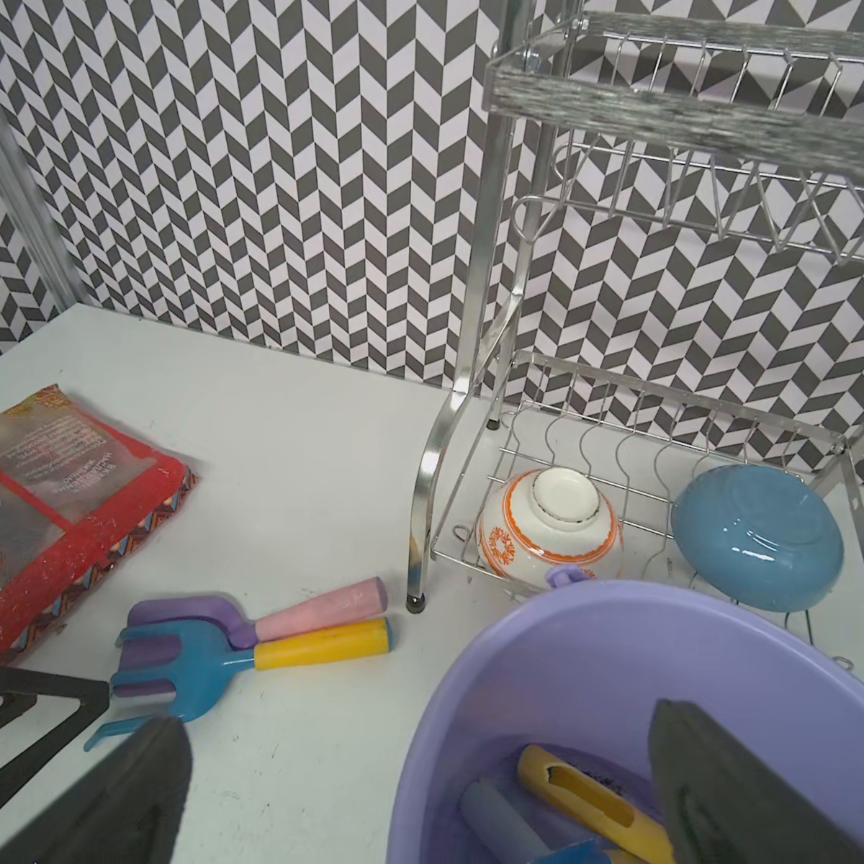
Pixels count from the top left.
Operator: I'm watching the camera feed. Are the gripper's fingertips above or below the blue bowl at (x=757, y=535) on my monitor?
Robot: below
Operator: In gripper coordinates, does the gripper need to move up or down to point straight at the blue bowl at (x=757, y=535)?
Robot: down
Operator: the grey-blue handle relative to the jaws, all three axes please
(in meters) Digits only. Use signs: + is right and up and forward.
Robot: (+0.058, -0.215, +0.101)
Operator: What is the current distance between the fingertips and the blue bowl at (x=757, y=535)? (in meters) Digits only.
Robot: 0.359
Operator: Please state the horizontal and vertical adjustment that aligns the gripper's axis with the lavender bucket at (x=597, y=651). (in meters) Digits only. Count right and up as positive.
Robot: (+0.096, -0.090)
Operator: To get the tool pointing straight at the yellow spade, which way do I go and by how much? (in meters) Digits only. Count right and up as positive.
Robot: (+0.109, -0.207)
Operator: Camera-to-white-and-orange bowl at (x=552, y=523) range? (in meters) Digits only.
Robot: 0.332
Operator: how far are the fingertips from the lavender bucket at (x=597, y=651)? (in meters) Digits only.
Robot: 0.166
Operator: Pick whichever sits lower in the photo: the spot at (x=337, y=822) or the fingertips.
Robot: the spot at (x=337, y=822)
